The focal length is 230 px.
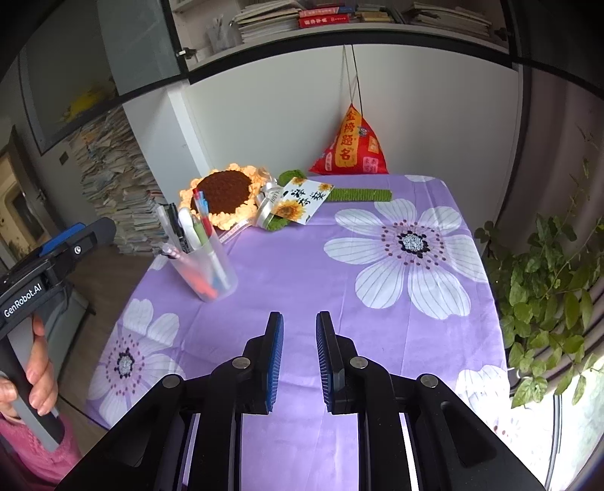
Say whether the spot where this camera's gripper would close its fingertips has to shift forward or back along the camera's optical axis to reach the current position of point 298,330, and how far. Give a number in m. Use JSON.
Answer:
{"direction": "forward", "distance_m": 0.132}

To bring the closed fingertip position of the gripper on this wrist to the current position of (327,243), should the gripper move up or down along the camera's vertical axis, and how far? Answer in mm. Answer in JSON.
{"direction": "up", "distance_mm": 58}

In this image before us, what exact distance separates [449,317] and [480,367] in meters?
0.074

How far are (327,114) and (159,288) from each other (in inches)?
23.34

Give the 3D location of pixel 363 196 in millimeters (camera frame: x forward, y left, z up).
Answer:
(398, -115, 111)

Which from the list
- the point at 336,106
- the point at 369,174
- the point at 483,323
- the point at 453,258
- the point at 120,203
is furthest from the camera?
the point at 120,203

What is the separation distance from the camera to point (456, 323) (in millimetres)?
219

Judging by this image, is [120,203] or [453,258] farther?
[120,203]

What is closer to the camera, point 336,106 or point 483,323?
point 483,323

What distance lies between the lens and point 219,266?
28.4cm

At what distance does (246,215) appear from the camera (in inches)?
16.00

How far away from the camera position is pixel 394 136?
22.23 inches

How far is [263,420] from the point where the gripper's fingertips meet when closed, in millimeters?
147

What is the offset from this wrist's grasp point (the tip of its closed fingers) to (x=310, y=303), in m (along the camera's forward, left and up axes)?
(0.155, -0.011, -0.020)

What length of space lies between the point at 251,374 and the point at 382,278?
0.812 ft

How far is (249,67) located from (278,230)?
50.3cm

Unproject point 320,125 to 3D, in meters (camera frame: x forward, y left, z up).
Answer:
(0.589, -0.059, 0.378)

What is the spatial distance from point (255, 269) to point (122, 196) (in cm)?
117.6

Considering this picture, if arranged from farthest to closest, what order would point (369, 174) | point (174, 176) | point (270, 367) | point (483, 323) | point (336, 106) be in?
point (174, 176), point (336, 106), point (369, 174), point (483, 323), point (270, 367)

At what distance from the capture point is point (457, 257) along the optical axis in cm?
28.2

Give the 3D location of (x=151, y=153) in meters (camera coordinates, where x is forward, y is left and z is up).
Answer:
(0.659, 0.540, 0.382)

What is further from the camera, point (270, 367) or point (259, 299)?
point (259, 299)

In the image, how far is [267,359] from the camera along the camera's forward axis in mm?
81

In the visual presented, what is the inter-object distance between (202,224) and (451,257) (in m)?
0.342

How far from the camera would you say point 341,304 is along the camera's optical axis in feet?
0.899

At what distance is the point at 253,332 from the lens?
268mm

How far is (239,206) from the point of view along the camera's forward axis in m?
0.414
